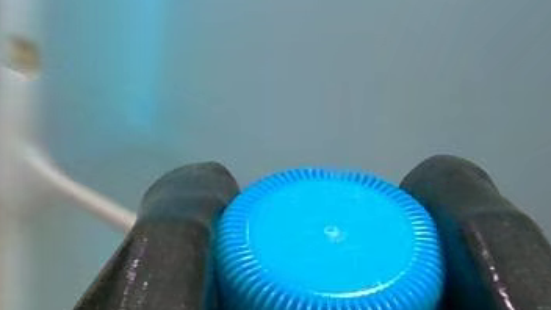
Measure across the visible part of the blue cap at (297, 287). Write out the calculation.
Physical size ~ 2.6 cm
Edges: (219, 287), (440, 287)
Size in the image = 440 - 219 = 221 px
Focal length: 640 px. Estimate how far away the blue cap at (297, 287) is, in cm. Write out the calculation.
Depth = focal length * physical size / size in the image = 640 * 2.6 / 221 = 7.5 cm
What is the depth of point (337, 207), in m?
0.082
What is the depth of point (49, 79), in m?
0.275
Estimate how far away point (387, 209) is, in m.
0.082
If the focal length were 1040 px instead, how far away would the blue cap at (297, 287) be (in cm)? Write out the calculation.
Depth = focal length * physical size / size in the image = 1040 * 2.6 / 221 = 12.2 cm
